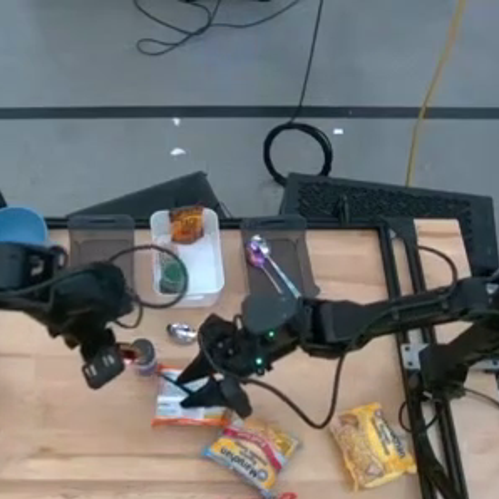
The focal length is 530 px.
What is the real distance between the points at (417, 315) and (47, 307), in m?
0.47
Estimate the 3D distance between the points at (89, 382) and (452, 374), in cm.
59.7
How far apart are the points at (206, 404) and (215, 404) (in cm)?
1.3
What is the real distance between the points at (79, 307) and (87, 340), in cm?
10.8
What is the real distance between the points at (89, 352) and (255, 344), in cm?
23.6
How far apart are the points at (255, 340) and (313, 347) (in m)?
0.09
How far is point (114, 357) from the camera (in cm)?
70.4
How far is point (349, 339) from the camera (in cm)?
72.7
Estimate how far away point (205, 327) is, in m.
0.78
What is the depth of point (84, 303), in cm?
63.5
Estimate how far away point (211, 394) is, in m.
0.78
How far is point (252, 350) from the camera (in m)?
0.78
